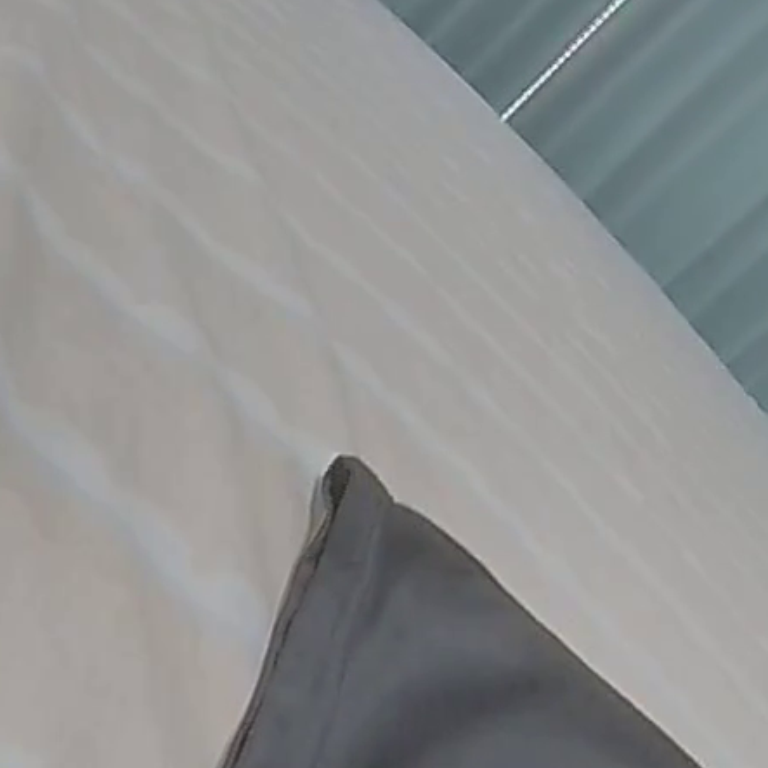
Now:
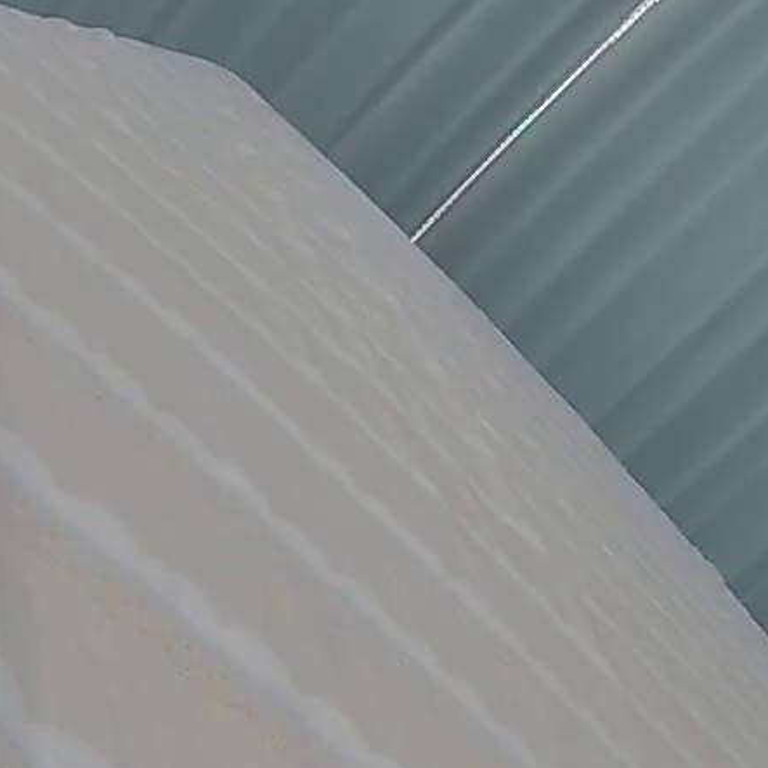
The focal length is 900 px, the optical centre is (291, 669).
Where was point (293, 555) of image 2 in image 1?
[444, 303]
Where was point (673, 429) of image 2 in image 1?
[733, 294]
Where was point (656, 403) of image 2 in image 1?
[718, 270]
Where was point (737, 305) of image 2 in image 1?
out of view
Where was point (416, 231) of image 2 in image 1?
[499, 107]
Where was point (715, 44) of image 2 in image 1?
out of view
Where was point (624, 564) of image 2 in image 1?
[681, 384]
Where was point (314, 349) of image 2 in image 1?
[437, 186]
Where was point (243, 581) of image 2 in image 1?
[417, 308]
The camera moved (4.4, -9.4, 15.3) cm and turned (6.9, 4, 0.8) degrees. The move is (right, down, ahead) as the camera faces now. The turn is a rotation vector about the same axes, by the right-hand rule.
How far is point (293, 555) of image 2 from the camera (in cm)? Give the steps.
Same point in image 1: (444, 303)
Lens distortion: too large to triangulate
Depth ≈ 30.8 cm
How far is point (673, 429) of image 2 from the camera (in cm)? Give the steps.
Same point in image 1: (733, 294)
Lens distortion: too large to triangulate
Depth ≈ 137.7 cm
